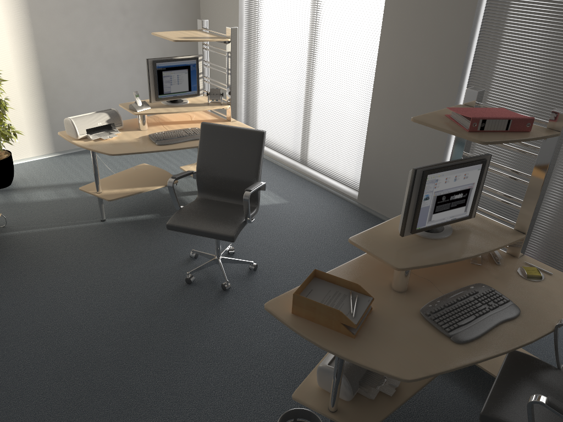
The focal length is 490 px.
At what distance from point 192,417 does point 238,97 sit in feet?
13.4

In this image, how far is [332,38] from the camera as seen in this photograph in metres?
4.54

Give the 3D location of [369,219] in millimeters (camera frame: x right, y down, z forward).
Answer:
(818, 79, 4547)

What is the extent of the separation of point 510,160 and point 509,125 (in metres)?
1.39

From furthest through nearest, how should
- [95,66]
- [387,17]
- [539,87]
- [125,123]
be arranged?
1. [95,66]
2. [125,123]
3. [387,17]
4. [539,87]

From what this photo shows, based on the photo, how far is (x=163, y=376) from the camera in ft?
9.19

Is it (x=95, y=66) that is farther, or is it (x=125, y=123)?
(x=95, y=66)

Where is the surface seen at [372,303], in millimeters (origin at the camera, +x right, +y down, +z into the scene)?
(433, 438, 2320)

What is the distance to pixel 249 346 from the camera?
304 centimetres

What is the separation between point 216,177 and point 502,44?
7.26ft

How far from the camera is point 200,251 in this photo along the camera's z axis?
3.76m

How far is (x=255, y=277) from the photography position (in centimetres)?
367

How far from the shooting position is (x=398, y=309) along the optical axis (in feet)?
7.50

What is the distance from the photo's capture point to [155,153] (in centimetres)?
568

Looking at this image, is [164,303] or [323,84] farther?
[323,84]

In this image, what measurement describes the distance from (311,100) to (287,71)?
575mm

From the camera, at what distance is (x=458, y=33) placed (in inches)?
139

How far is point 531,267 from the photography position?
2.62 m

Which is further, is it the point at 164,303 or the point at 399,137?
the point at 399,137

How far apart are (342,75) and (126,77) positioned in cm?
264

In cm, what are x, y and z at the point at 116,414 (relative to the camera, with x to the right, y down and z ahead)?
(-86, 107, 256)

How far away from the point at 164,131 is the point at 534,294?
3.06m

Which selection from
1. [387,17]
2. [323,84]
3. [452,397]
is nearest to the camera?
[452,397]
